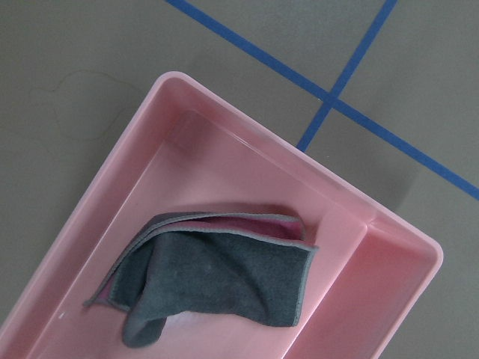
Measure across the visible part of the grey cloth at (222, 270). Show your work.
Actual size ≈ 21.0 cm
Edge pixels: (99, 287), (312, 258)
Size in the image = √((312 − 99)² + (287 − 258)²) = 215 px
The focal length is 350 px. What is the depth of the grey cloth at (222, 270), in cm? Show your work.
Distance from the camera = focal length × actual size ÷ size in the image = 350 × 21.0 ÷ 215 = 34.2 cm
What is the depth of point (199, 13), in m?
0.332
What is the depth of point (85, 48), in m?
0.328
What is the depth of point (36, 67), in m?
0.327
